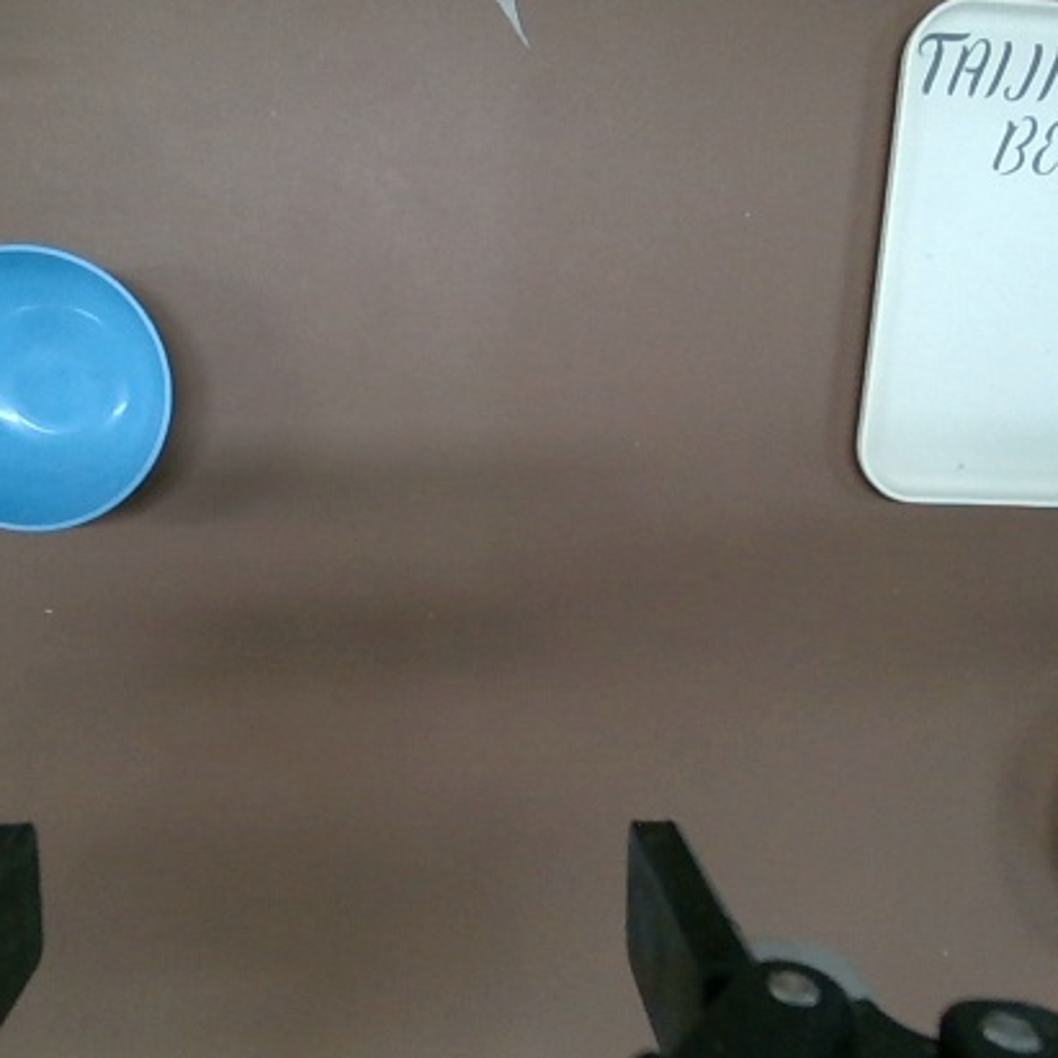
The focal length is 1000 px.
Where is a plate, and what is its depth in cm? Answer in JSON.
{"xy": [1041, 353], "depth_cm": 54.6}
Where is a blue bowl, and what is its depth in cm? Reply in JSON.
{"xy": [21, 377], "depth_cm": 50.5}
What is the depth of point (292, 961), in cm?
58.1
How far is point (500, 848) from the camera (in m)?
0.577
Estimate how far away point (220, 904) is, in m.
0.572
